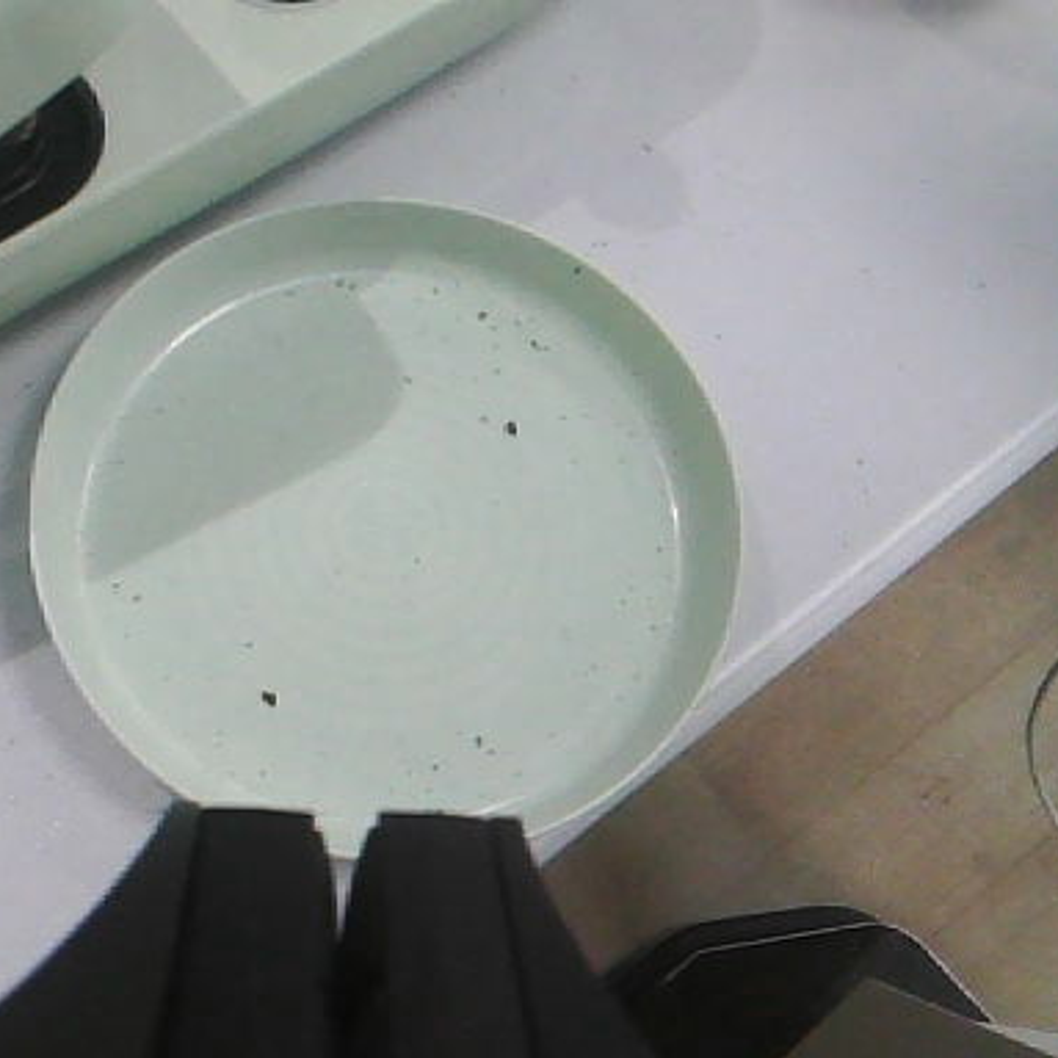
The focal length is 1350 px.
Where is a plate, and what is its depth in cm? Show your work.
Pixel: (385, 498)
Endpoints: (34, 561), (732, 489)
Apparent size = sqrt((732 - 34)**2 + (561 - 489)**2) = 702 px
Real size ~ 18.3 cm
Depth = focal length * real size / apparent size = 1350 * 18.3 / 702 = 35.2 cm
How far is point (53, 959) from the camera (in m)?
0.088
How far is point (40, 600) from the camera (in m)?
0.331
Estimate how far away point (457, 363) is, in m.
0.382
